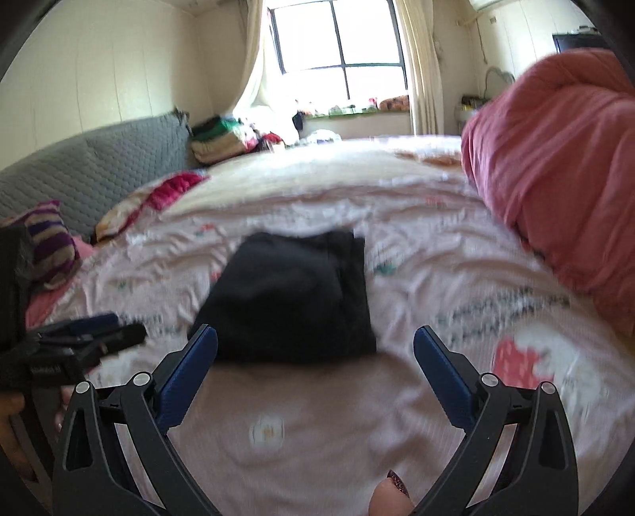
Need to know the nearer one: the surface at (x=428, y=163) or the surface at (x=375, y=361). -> the surface at (x=375, y=361)
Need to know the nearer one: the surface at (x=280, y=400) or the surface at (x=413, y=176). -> the surface at (x=280, y=400)
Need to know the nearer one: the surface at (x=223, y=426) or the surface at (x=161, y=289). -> the surface at (x=223, y=426)
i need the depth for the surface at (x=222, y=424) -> approximately 18.4 cm
